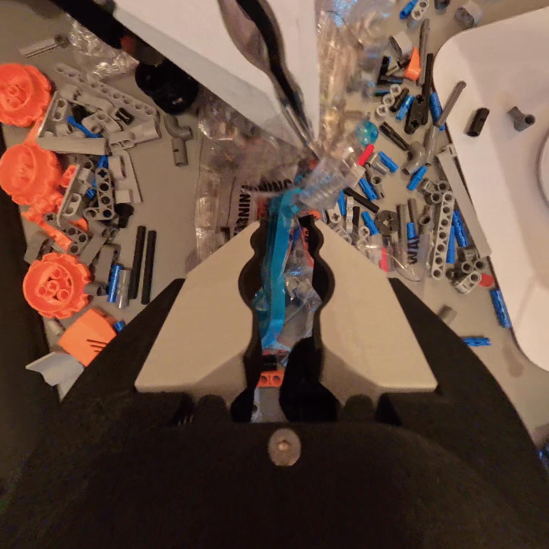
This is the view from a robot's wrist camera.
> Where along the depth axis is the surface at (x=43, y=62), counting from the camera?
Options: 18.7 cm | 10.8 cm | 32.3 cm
18.7 cm
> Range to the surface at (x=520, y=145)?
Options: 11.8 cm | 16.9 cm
16.9 cm
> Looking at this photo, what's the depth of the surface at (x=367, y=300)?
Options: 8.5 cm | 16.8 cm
8.5 cm
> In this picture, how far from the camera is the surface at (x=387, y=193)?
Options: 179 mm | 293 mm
179 mm
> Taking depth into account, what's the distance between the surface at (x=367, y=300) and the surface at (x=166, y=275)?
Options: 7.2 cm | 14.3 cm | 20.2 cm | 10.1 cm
14.3 cm
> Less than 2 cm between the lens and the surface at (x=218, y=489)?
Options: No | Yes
No
